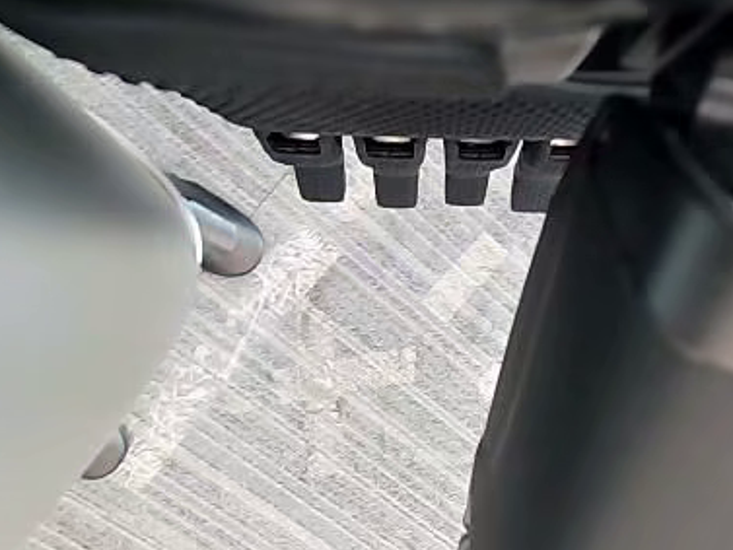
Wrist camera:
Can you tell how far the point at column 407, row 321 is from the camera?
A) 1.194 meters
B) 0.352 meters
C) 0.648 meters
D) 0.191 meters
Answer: C)
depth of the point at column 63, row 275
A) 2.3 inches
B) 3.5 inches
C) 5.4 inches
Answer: C)
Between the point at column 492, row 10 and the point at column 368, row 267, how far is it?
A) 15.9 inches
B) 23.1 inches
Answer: B)
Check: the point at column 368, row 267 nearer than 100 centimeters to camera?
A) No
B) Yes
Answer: B)
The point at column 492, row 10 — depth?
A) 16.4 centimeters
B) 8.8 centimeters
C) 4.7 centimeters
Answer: C)
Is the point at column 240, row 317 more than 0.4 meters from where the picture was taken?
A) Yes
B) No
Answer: A)
